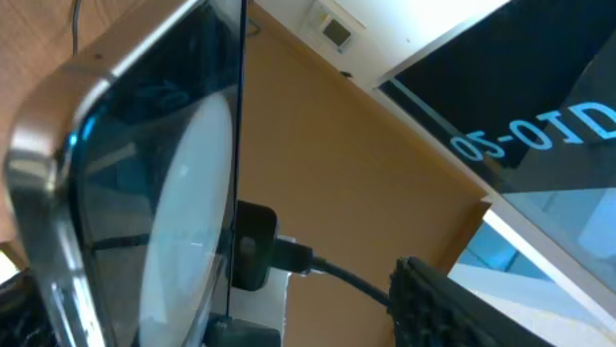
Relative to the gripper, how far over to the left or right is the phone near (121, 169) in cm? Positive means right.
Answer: -1.4
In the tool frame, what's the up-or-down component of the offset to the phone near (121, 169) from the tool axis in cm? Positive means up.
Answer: 4.3
